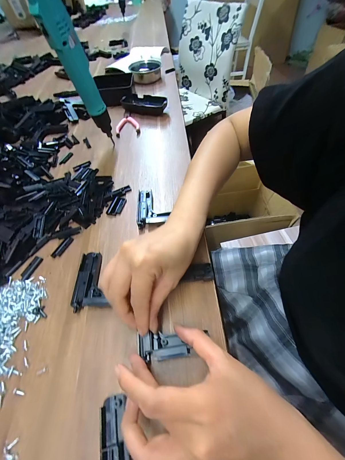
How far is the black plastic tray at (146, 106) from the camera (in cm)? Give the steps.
Edge pixels: (120, 102), (167, 106)
Real size ~ 11.4 cm
Size in pixels = sqrt((167 - 120)**2 + (106 - 102)**2) = 47 px
Focal length ~ 200 px
Distance = focal length * real size / size in pixels = 200 * 11.4 / 47 = 48.5 cm
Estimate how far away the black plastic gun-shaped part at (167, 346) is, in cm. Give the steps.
Edge pixels: (138, 355), (188, 345)
Real size ~ 5.2 cm
Size in pixels = sqrt((188 - 138)**2 + (355 - 345)**2) = 51 px
Distance = focal length * real size / size in pixels = 200 * 5.2 / 51 = 20.4 cm
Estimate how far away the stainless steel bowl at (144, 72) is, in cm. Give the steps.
Edge pixels: (128, 68), (161, 68)
Real size ~ 9.7 cm
Size in pixels = 161 - 128 = 33 px
Distance = focal length * real size / size in pixels = 200 * 9.7 / 33 = 58.8 cm
